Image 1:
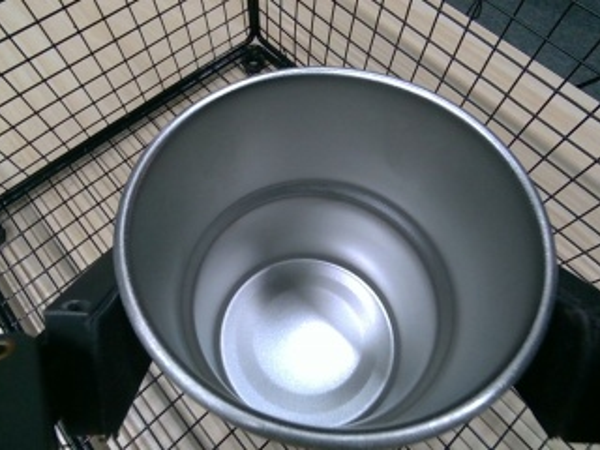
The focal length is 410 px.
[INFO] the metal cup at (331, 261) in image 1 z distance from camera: 0.123 m
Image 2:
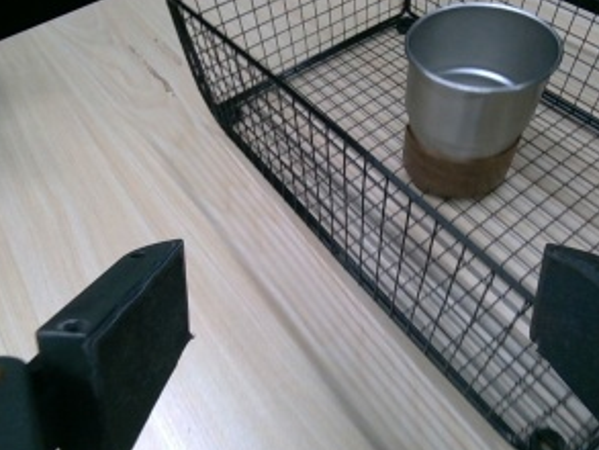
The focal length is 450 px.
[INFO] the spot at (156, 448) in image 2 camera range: 0.218 m
